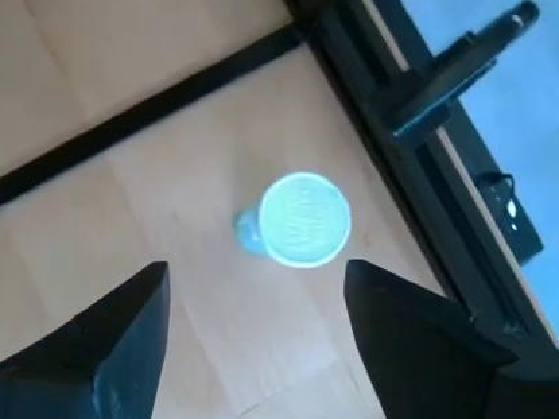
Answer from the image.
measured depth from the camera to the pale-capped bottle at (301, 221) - 12.1 centimetres
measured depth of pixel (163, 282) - 8.9 centimetres
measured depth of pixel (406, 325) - 8.2 centimetres
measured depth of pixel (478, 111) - 110.7 centimetres
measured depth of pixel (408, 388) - 8.2 centimetres
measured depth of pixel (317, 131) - 19.2 centimetres
